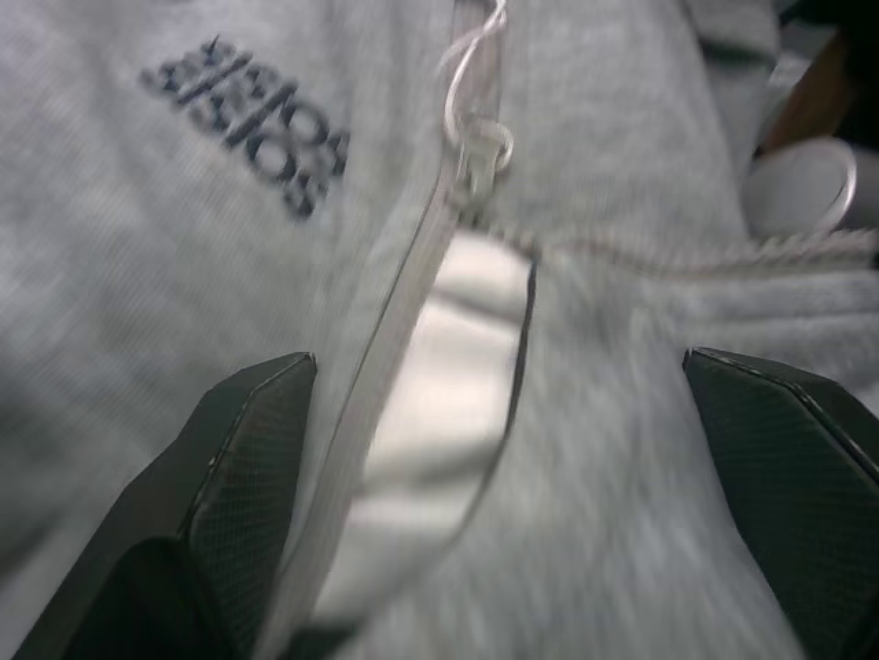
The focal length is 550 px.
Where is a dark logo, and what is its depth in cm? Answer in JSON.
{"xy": [236, 99], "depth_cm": 10.7}
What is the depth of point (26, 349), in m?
0.075
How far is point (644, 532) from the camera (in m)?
0.081
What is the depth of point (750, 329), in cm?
10.5
